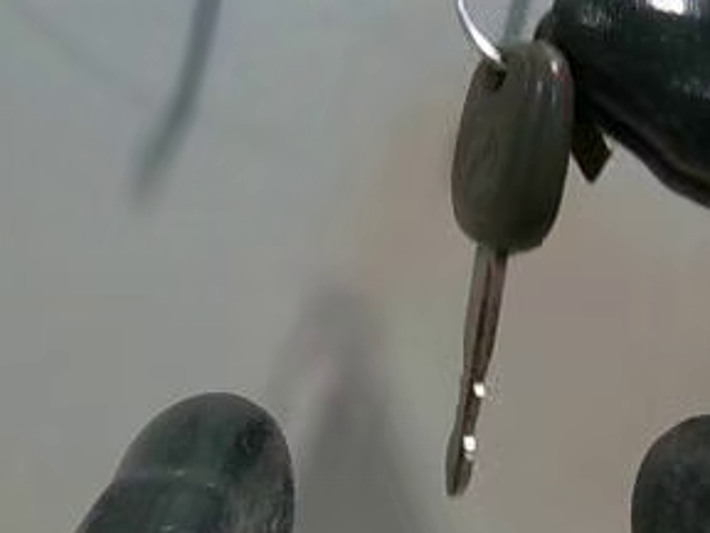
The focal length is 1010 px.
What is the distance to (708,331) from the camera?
0.752 ft

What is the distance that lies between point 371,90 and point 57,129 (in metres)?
0.057

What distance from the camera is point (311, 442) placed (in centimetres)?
21.1

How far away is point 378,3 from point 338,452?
9.1cm

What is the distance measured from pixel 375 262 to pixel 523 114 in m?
0.056

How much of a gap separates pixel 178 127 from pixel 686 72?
0.089m

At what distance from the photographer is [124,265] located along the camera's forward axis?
0.620 feet

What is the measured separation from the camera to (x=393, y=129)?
0.640ft

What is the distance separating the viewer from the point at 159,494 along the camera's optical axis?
75 millimetres

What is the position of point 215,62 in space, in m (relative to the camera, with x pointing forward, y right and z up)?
(0.184, -0.025, 0.036)

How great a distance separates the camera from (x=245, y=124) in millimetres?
188

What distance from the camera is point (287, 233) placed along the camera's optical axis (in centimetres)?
19.5

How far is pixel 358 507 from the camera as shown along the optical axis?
21.9 centimetres

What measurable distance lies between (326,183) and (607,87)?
6.2 cm

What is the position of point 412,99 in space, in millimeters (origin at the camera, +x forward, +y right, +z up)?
(194, 11, 31)

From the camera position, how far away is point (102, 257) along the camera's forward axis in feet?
0.615

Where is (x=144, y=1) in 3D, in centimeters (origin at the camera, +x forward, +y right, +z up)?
(17.8, -3.6, 4.5)

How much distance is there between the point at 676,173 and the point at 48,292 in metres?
0.112
